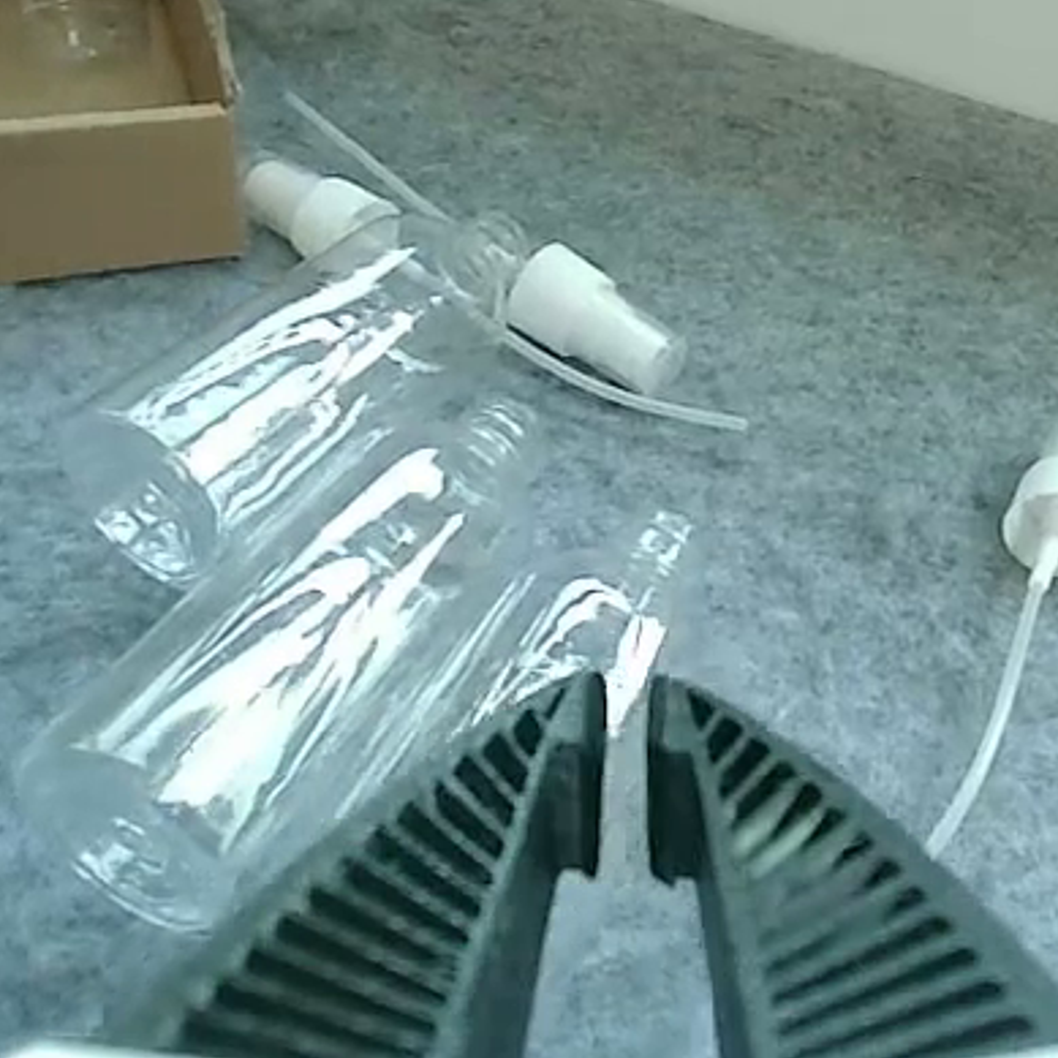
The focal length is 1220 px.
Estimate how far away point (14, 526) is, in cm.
23.8
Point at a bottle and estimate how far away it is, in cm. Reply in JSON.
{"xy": [164, 809], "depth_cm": 19.0}
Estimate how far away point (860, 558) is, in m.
0.267
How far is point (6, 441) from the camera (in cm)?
25.3
